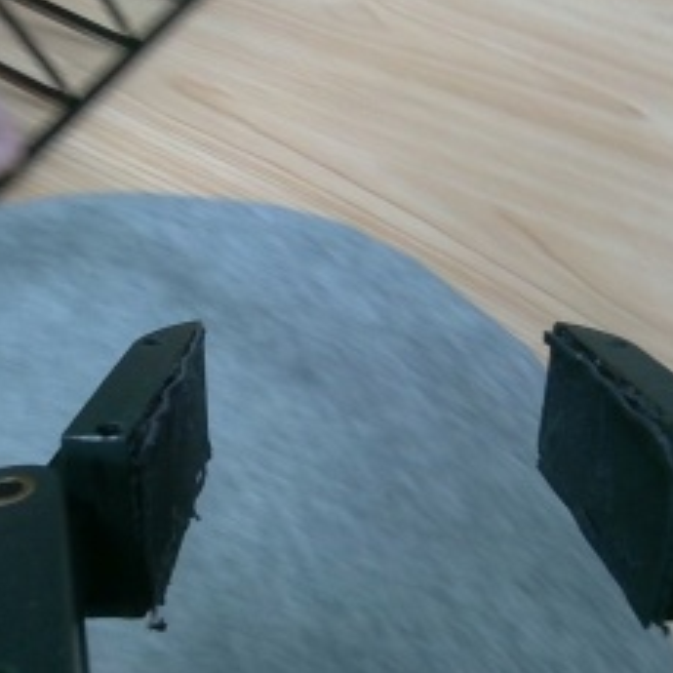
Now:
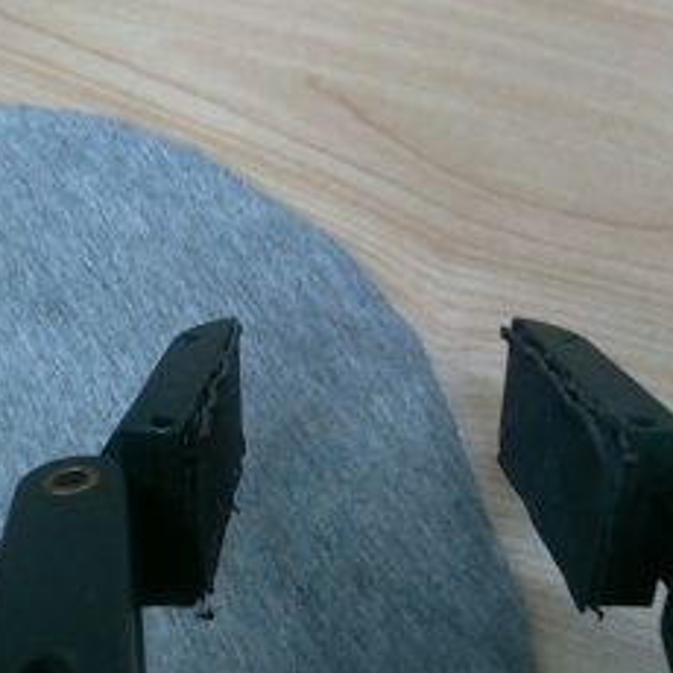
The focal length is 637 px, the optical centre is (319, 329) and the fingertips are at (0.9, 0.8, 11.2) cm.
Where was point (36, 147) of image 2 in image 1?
[292, 243]
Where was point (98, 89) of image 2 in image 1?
[334, 200]
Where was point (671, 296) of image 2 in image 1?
out of view
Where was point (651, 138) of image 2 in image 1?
out of view
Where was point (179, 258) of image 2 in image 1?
[406, 348]
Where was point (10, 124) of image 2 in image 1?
[269, 220]
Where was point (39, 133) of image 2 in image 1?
[293, 231]
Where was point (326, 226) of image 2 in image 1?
[518, 336]
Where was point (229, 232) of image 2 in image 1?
[446, 332]
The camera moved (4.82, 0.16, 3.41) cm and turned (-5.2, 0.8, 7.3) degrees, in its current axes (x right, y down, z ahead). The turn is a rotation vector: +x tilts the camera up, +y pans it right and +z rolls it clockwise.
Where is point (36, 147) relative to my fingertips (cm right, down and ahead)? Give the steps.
Same point in image 1: (292, 243)
Lens distortion: small
With the camera's turn undone = (292, 243) rotated by (5.2, -0.8, -7.3) degrees = (268, 188)
Disparity in x = 268 - 36 = 232 px
Pixels from centre = 268 - 319 = -51 px
Depth = (focal length * move right - pixels from centre * move ahead) / disparity = (637 * 4.82 - (-51) * 3.41) / 232 = (3070.34 - (-173.91)) / 232 = 3244.25 / 232 = 14.0 cm
Right of the camera = (x - centre x) * depth / focal length = (36 - 319) * 14.0 / 637 = -6.2 cm
Down from the camera = (y - centre y) * depth / focal length = (147 - 329) * 14.0 / 637 = -4.0 cm
Offset = (right, down, depth) - fingertips = (-6.2, -4.0, 14.0) - (0.9, 0.8, 11.2) = (-7.1, -4.8, 2.8) cm
Would closing now pinch that exact spot? no
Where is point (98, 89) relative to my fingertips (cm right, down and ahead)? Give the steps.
Same point in image 1: (334, 200)
Lens distortion: small
With the camera's turn undone = (334, 200) rotated by (5.2, -0.8, -7.3) degrees = (305, 138)
Disparity in x = 305 - 98 = 207 px
Pixels from centre = 305 - 319 = -14 px
Depth = (focal length * move right - pixels from centre * move ahead) / disparity = (637 * 4.82 - (-14) * 3.41) / 207 = (3070.34 - (-47.74)) / 207 = 3118.08 / 207 = 15.1 cm
Right of the camera = (x - centre x) * depth / focal length = (98 - 319) * 15.1 / 637 = -5.2 cm
Down from the camera = (y - centre y) * depth / focal length = (89 - 329) * 15.1 / 637 = -5.7 cm
Offset = (right, down, depth) - fingertips = (-5.2, -5.7, 15.1) - (0.9, 0.8, 11.2) = (-6.1, -6.5, 3.9) cm
Would closing now pinch that exact spot? no
